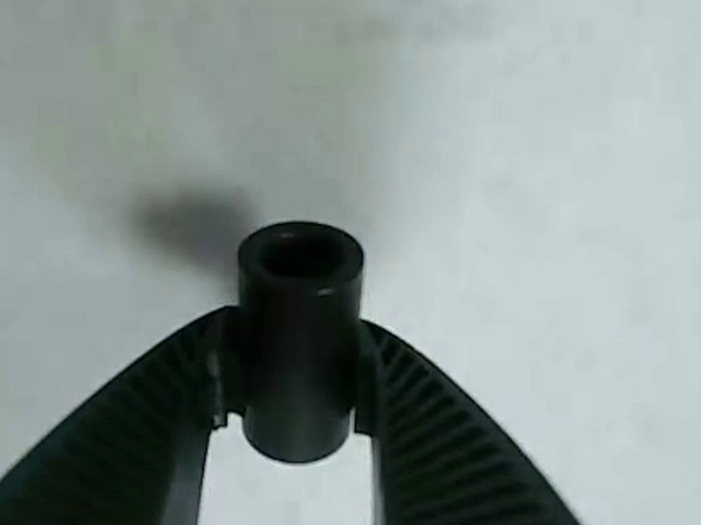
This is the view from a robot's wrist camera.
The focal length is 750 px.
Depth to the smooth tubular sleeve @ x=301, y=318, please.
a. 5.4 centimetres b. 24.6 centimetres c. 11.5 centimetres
c. 11.5 centimetres
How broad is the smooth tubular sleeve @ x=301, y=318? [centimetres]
1.9 centimetres
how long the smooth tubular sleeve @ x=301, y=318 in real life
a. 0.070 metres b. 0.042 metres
b. 0.042 metres
